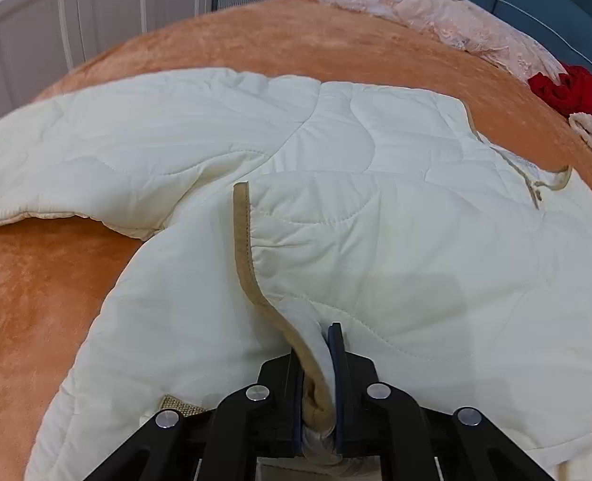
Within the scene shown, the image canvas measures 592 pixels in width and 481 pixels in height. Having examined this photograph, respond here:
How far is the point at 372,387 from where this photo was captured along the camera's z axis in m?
0.072

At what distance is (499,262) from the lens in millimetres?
132

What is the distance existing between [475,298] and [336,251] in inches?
2.75

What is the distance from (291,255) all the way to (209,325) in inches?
1.66

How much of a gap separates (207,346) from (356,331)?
0.056 m

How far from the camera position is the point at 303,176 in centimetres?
14.5

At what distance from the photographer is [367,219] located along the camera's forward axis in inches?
5.19

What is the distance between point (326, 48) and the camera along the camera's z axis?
402 mm

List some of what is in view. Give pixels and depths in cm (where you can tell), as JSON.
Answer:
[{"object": "orange bed cover", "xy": [23, 286]}, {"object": "red garment", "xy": [568, 87]}, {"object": "cream quilted jacket", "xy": [412, 211], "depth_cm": 14.2}]

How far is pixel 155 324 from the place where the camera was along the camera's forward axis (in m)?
0.097

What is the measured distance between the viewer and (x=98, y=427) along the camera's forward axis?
0.235 feet

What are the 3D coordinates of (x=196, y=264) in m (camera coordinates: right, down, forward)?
(-0.040, 0.009, 0.112)

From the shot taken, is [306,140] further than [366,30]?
No

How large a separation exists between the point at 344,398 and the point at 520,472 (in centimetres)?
5.2

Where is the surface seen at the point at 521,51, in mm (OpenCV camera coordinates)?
(841, -764, 697)

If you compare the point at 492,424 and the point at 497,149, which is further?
the point at 497,149

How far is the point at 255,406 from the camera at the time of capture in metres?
0.067

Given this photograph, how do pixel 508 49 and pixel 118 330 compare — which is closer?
pixel 118 330
